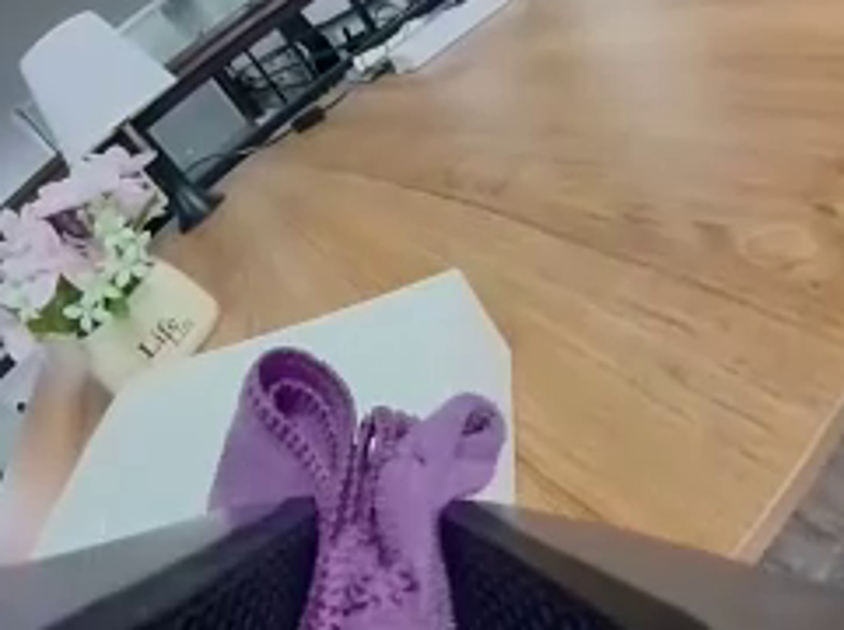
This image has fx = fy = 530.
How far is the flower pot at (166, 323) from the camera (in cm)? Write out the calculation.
Actual size ≈ 12.1 cm
Edge pixels: (103, 383), (197, 284)
Size in the image = sqrt((197 - 103)^2 + (383 - 284)^2) = 137 px
Depth = focal length * actual size / size in the image = 530 * 12.1 / 137 = 46.8 cm
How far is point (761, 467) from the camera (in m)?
0.141
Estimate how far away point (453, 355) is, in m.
0.183
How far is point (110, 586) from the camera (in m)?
0.068
